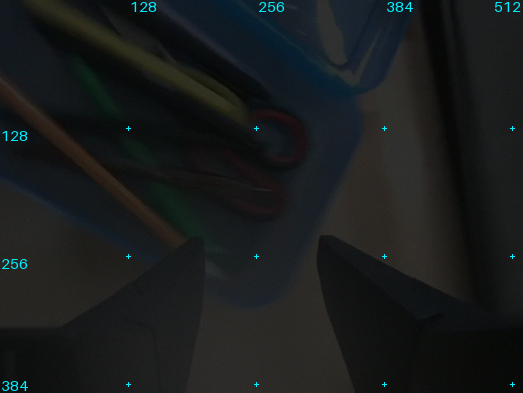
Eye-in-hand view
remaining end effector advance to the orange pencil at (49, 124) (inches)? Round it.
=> 3
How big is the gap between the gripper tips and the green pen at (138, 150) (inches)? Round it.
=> 4
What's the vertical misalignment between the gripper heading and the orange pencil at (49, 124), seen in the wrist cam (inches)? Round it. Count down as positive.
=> -1
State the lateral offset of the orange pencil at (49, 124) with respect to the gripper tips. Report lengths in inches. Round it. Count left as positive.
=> +4
